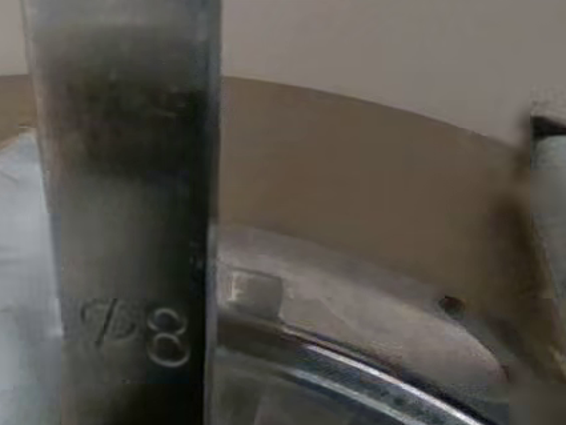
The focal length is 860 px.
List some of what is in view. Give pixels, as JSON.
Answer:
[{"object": "straight handle", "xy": [117, 100]}]

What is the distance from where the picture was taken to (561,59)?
0.145m

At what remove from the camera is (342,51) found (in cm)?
14.3

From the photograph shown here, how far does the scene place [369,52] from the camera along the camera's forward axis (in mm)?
143

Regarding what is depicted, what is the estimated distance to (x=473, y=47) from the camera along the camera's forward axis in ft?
0.475

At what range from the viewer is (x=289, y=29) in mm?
145
